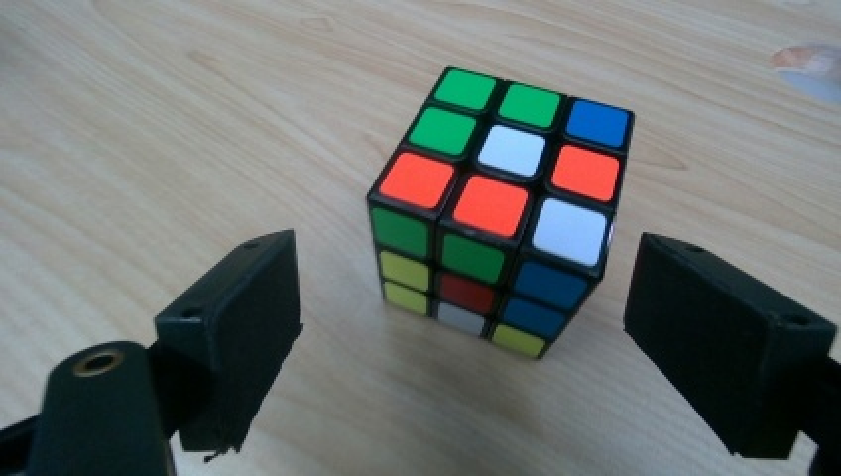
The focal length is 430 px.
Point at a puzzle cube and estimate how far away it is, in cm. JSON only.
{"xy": [496, 211], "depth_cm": 9.9}
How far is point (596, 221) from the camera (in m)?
0.096
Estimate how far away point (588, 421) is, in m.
0.126
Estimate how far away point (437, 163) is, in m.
0.106
